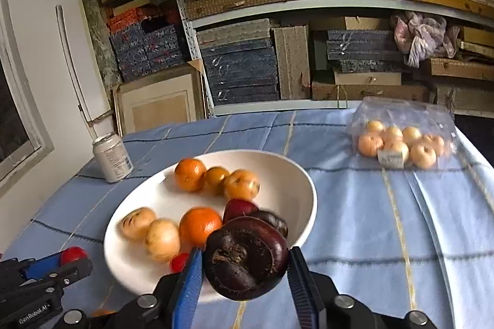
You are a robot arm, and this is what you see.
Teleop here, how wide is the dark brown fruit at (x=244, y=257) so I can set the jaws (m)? About 0.040 m.
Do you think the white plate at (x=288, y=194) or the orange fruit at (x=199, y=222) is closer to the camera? I'd say the orange fruit.
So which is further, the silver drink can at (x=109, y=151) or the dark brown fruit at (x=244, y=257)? The farther one is the silver drink can.
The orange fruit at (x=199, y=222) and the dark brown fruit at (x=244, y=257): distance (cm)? It's about 14.8 cm.
